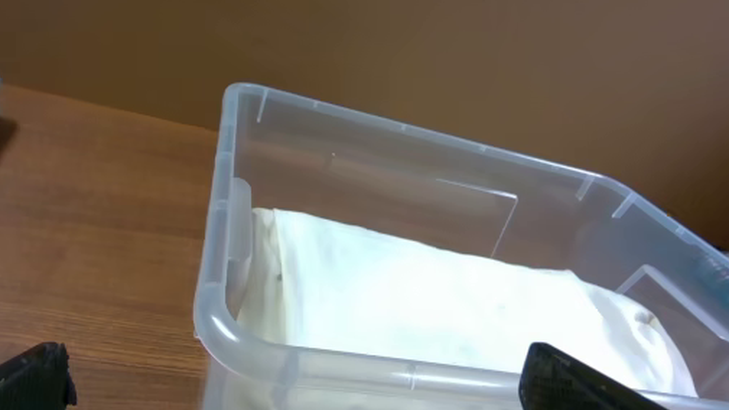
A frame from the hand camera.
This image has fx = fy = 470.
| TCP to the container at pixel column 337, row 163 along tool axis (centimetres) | 30.8 |
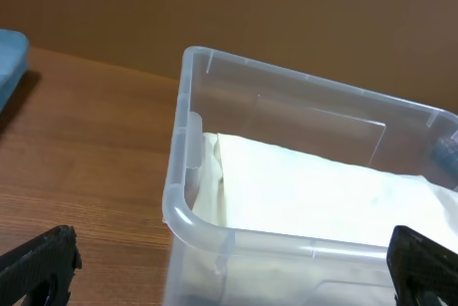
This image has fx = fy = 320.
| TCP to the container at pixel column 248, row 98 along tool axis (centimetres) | 30.6 |
